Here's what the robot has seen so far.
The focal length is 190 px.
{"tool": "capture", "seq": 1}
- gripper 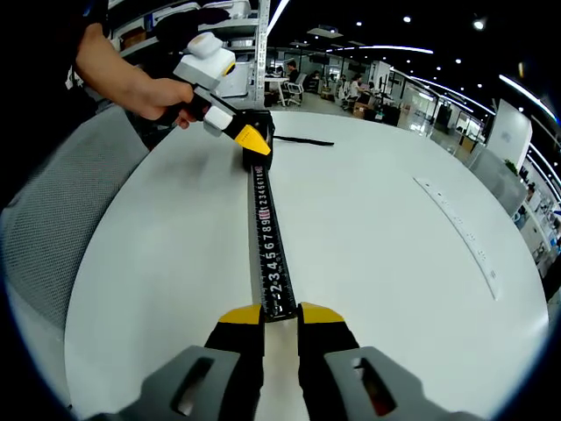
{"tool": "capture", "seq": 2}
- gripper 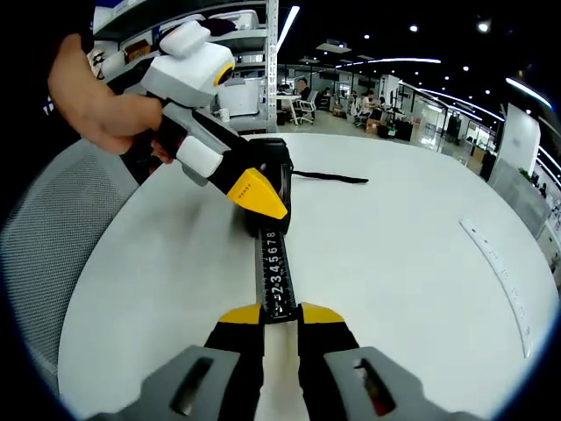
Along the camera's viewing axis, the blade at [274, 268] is 14.3 cm out.
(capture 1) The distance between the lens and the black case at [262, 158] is 24.9 cm.
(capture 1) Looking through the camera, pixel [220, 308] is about 13.1 cm away.
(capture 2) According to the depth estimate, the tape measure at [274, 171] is 16.0 cm from the camera.
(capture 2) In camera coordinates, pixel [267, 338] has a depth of 11.0 cm.
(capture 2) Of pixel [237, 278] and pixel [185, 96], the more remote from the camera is pixel [237, 278].
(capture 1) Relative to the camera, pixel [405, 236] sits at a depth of 19.9 cm.
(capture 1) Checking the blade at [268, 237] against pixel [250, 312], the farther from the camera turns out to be the blade at [268, 237].
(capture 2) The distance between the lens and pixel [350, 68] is 439.3 cm.
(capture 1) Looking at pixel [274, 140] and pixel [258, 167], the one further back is pixel [274, 140].
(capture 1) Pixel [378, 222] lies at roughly 21.4 cm from the camera.
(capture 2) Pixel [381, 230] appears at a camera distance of 19.8 cm.
